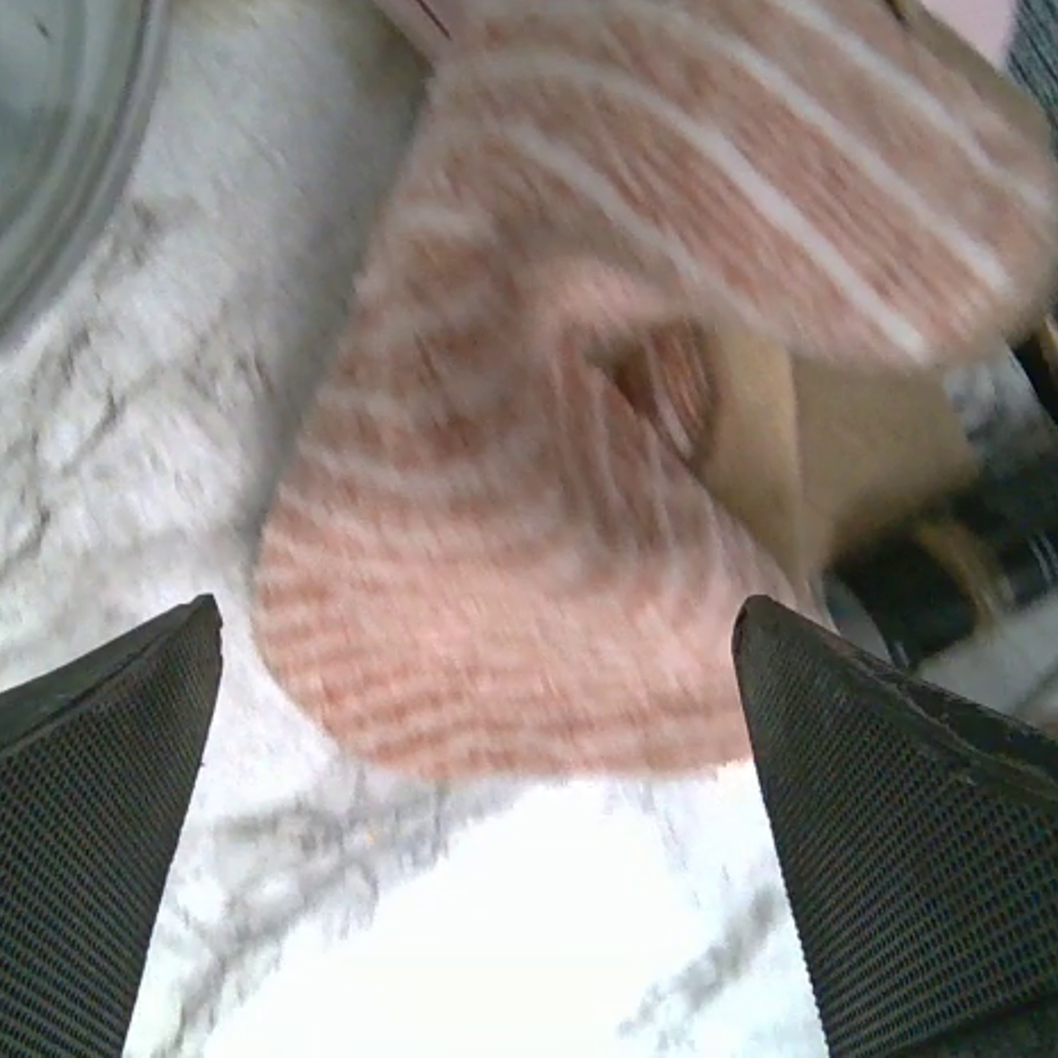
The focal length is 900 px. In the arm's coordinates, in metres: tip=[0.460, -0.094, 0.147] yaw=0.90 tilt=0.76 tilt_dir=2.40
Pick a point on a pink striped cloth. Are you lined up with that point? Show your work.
Pink striped cloth: pixel (502, 582)
Spot straight below the gripper: (453, 593)
Offset right in the image ≈ 0.009 m
Offset up in the image ≈ 0.003 m
Image right, in the arm's axes = (cos(yaw), sin(yaw)) = (cos(0.90), sin(0.90)) = (0.622, 0.783)
Image up, in the arm's axes = (-sin(yaw), cos(yaw)) = (-0.783, 0.622)
Move = offset right * image right + offset up * image up = 0.009 * (0.622, 0.783) + 0.003 * (-0.783, 0.622) = (0.003, 0.009) m
Goal = tip + move = (0.460, -0.094) + (0.003, 0.009) = (0.463, -0.085) m
Distance to move = sqrt(0.003^2 + 0.009^2) = 0.009 m
Lined up (within 0.02 m)? 0.009 < 0.02, so yes
